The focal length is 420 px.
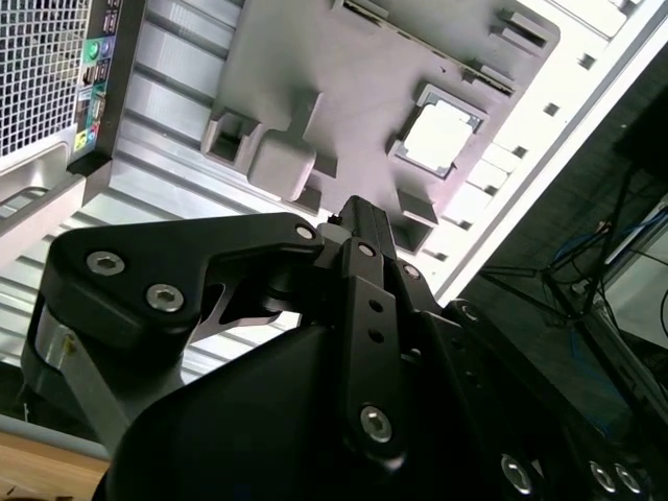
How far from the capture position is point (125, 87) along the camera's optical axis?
314mm

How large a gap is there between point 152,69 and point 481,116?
0.260 meters

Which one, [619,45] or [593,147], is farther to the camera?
[593,147]

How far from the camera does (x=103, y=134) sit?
33.3 centimetres

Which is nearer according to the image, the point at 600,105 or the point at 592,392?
the point at 600,105

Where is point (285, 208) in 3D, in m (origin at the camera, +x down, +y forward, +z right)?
(-0.037, 0.388, -0.044)

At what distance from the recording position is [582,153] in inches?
46.74

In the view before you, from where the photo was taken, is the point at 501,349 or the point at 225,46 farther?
the point at 225,46

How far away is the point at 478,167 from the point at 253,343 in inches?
12.09

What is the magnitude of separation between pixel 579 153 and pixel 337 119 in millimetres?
1124

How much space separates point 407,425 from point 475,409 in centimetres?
1.6

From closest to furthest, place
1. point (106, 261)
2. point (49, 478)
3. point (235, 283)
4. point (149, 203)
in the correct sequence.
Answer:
point (106, 261), point (235, 283), point (149, 203), point (49, 478)

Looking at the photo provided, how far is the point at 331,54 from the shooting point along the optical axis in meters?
0.309

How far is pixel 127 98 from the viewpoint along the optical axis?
13.22 inches

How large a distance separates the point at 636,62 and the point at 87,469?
108.1 centimetres

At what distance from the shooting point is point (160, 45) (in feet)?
1.031

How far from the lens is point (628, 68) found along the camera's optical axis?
1.022 ft

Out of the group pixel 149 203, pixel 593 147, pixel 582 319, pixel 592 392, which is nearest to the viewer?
pixel 149 203

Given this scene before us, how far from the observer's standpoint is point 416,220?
367 millimetres

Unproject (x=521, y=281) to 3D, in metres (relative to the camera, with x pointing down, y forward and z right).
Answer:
(0.114, 1.389, 0.636)

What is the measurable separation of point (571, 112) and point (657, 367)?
1687 millimetres

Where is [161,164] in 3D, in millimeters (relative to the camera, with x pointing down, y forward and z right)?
(-74, 366, -152)

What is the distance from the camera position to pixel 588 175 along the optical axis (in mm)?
1220
